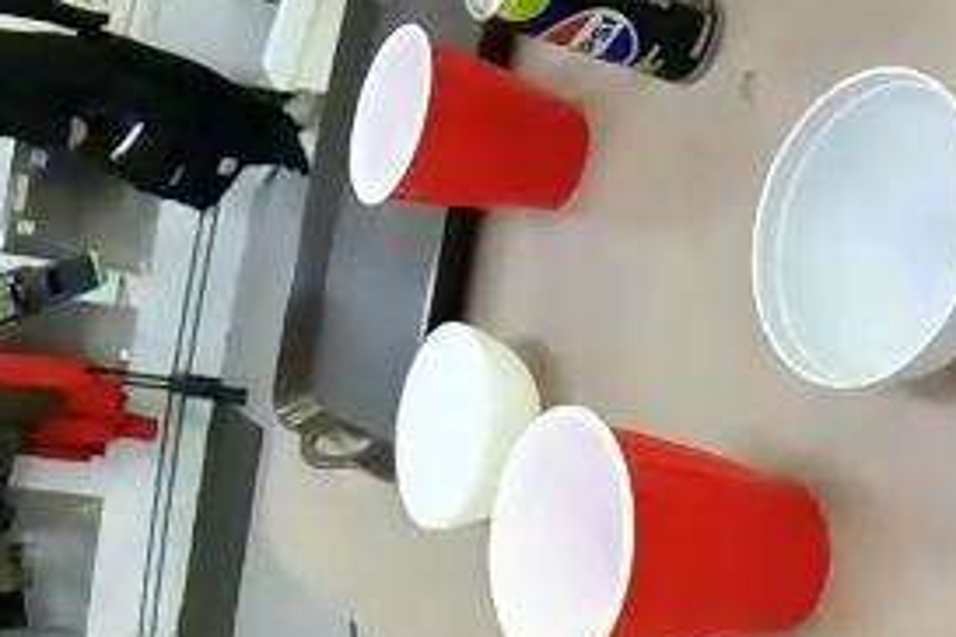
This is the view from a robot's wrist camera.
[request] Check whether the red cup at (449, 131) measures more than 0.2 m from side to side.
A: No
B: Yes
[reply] A
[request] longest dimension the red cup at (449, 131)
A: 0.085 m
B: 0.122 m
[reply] B
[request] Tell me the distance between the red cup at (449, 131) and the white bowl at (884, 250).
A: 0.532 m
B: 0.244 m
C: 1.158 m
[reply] B
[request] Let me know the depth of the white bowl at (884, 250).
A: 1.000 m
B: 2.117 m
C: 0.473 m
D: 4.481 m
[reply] C
